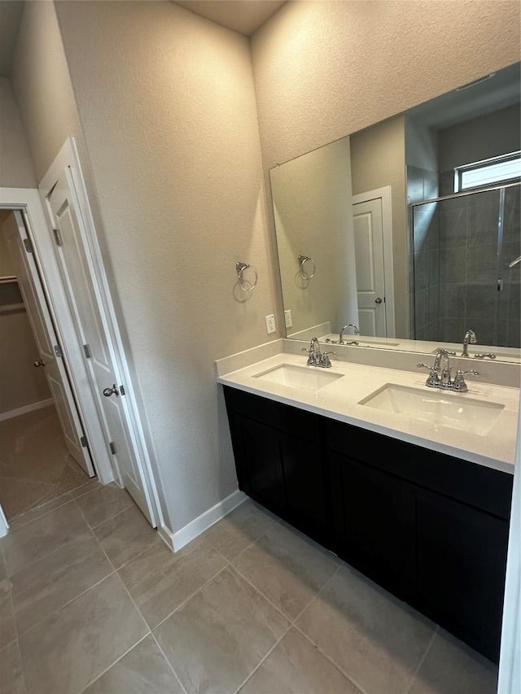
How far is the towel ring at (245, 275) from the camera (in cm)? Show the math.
Endpoints: (246, 263), (246, 292)
Physical span ≈ 16.7 cm
Span in pixels = 292 − 263 = 29 px
Focal length ≈ 330 px
Depth = focal length × physical span / span in pixels = 330 × 16.7 / 29 = 190.0 cm
